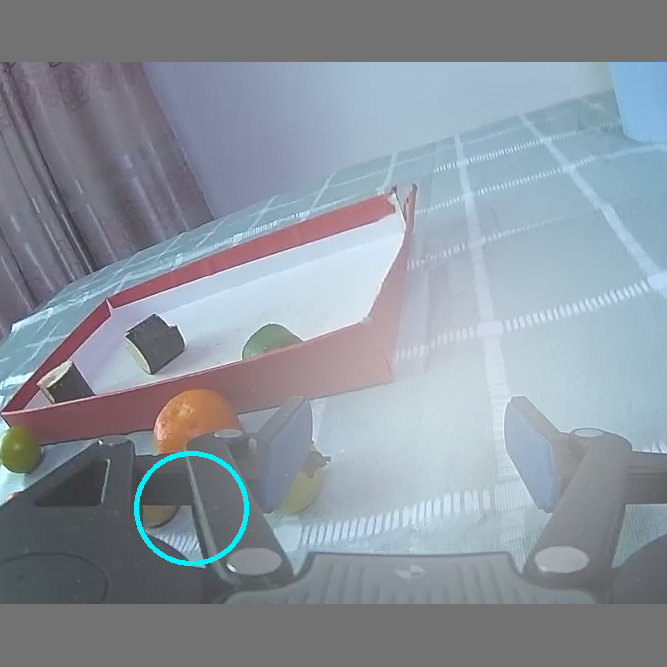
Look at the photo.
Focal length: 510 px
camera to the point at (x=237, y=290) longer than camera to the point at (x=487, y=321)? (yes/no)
Yes.
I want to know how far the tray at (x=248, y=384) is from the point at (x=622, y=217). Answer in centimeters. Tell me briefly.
Around 24.5 centimetres.
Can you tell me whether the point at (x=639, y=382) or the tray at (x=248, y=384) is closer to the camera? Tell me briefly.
The point at (x=639, y=382), I think.
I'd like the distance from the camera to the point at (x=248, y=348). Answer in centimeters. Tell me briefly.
About 28.3 centimetres.
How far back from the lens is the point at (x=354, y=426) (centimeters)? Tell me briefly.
23.6 centimetres, roughly.
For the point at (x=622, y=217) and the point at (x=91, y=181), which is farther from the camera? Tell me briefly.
That would be the point at (x=91, y=181).
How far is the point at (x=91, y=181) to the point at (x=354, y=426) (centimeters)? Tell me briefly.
Around 119.2 centimetres, point to point.
